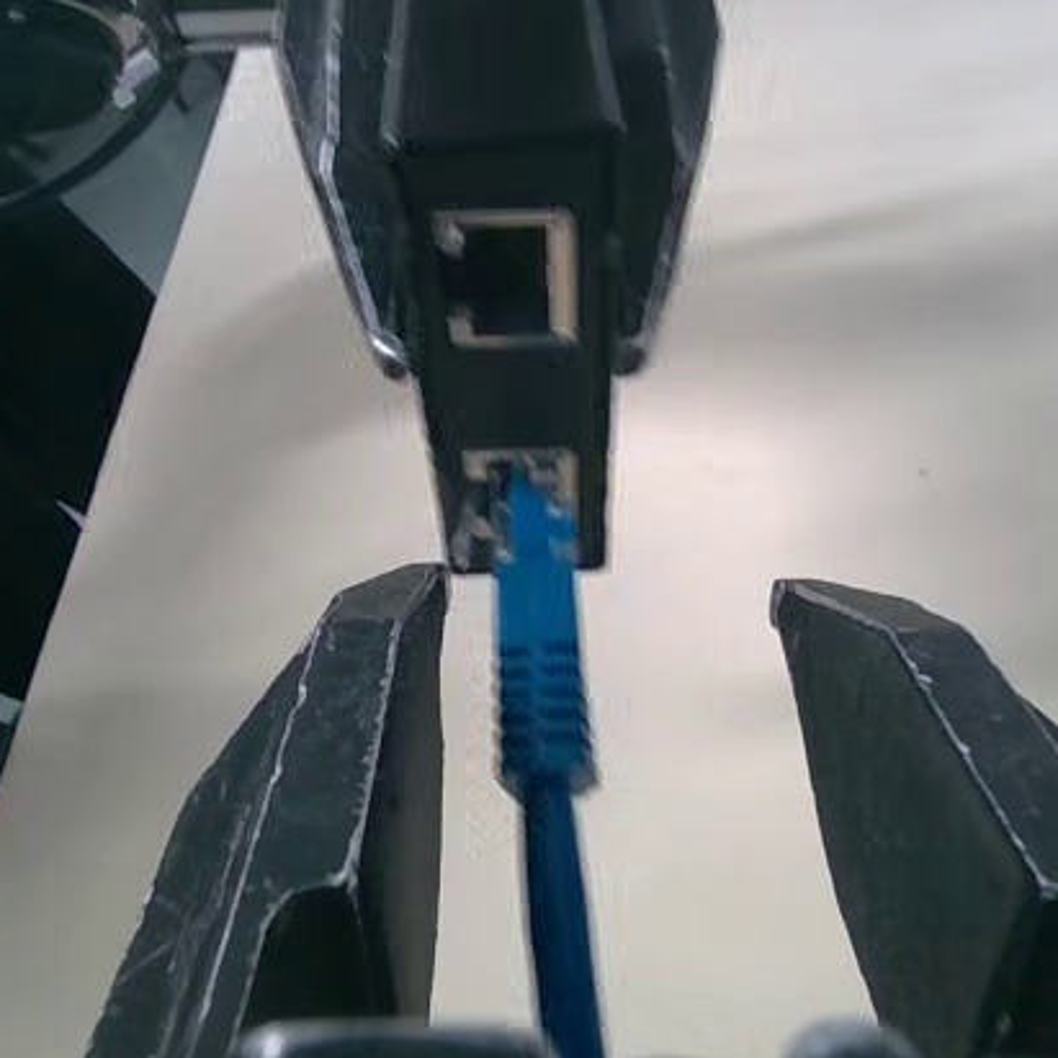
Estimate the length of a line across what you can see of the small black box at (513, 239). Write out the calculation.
True span ≈ 1.7 cm
Edge pixels: (408, 239), (616, 239)
Apparent span = 616 − 408 = 208 px
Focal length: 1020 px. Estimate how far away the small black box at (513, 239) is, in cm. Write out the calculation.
Depth = focal length × true span / apparent span = 1020 × 1.7 / 208 = 8.3 cm
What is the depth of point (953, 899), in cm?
6.6
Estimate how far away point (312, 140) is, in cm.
9.2
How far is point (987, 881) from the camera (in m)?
0.06
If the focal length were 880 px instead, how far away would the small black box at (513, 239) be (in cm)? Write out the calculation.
Depth = focal length × true span / apparent span = 880 × 1.7 / 208 = 7.2 cm
